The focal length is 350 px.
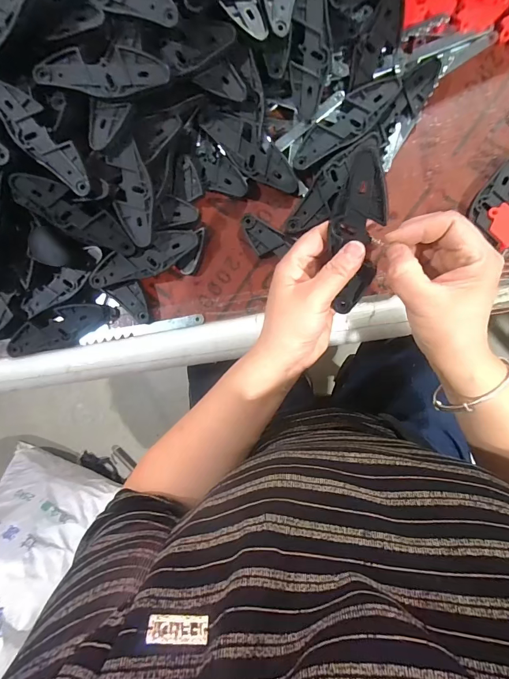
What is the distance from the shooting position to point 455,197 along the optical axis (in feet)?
1.228

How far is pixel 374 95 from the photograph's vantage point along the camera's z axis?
35.9 cm

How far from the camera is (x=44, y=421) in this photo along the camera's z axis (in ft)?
3.787

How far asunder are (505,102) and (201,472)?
48.2 centimetres

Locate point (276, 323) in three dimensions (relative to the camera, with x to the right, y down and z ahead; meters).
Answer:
(0.017, -0.013, 0.280)

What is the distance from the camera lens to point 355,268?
10.86 inches

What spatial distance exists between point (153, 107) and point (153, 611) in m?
0.416

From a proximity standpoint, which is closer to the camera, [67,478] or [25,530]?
[25,530]

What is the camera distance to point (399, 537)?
20.9cm

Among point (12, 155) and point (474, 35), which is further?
point (474, 35)

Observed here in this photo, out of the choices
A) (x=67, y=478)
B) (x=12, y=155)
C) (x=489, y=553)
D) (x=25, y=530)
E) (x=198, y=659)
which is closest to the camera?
(x=198, y=659)

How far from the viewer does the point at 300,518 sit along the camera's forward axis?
210 mm

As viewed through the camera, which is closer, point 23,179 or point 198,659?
point 198,659

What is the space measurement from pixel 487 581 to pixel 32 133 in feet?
1.592

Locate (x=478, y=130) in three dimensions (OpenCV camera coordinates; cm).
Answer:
(23.8, -22.2, 37.5)

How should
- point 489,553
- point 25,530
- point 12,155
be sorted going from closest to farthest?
point 489,553, point 12,155, point 25,530

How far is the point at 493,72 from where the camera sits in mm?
371

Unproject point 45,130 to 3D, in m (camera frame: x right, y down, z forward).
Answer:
(-0.198, -0.198, 0.336)

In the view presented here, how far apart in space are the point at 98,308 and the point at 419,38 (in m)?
0.454

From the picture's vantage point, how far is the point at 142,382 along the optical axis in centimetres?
114.7

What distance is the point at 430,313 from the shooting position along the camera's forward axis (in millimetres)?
253

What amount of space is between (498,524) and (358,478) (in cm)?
7.7

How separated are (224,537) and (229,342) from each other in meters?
0.228
